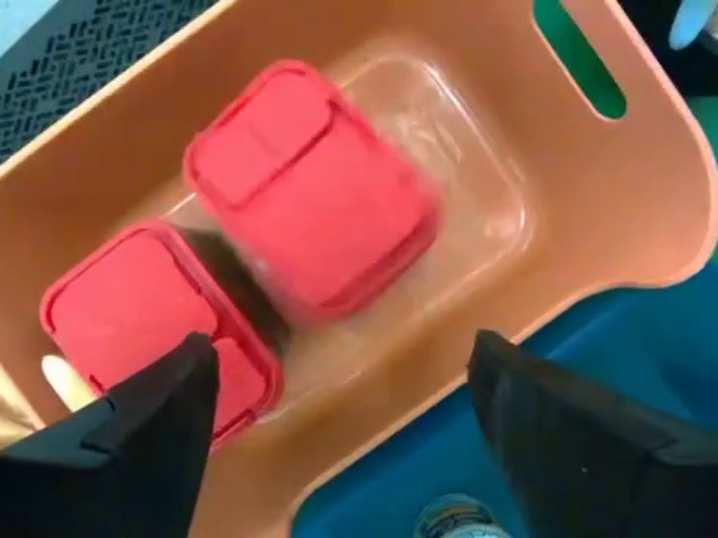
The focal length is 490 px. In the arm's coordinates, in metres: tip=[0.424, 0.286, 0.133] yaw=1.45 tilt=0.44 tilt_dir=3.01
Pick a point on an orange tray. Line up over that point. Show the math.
Orange tray: at (581, 192)
Spot straight below the gripper: (319, 338)
Gap right in the picture ≈ 0.101 m
Gap up in the picture ≈ 0.058 m
Picture right, in the arm's axes = (cos(yaw), sin(yaw)) = (cos(1.45), sin(1.45)) = (0.121, 0.993)
Picture up, in the arm's axes = (-sin(yaw), cos(yaw)) = (-0.993, 0.121)
Move = gap right × picture right + gap up × picture up = 0.101 × (0.121, 0.993) + 0.058 × (-0.993, 0.121) = (-0.045, 0.107) m
Goal = tip + move = (0.424, 0.286) + (-0.045, 0.107) = (0.379, 0.393) m
Length of the move = √((-0.045)² + 0.107²) = 0.116 m
Lined up already (within 0.02 m)? 0.116 ≥ 0.02, so no
